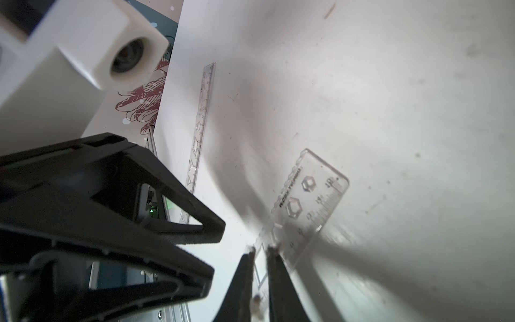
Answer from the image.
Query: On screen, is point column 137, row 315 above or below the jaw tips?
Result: below
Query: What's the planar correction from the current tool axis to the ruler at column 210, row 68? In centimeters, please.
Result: 6.2 to the left and 8.1 up
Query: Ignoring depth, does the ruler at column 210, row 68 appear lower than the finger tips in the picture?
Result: no
